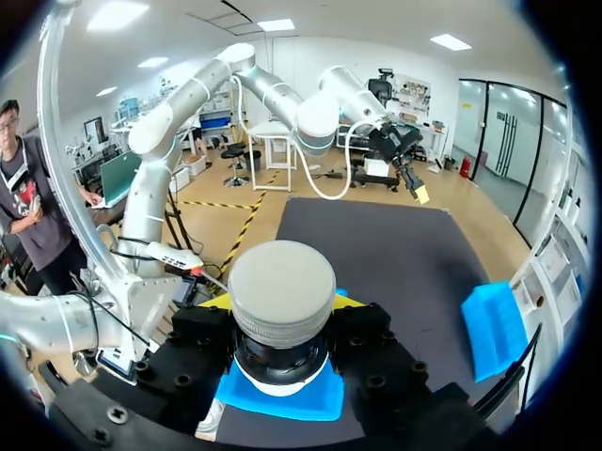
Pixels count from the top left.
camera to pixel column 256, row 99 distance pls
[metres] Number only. 3.61
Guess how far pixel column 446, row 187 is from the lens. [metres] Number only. 2.59
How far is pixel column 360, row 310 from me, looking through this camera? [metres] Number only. 0.08
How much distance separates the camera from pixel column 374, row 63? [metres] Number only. 2.94
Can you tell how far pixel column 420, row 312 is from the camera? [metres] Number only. 0.34
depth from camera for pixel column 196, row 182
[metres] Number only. 2.68
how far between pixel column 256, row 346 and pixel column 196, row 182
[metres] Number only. 3.01
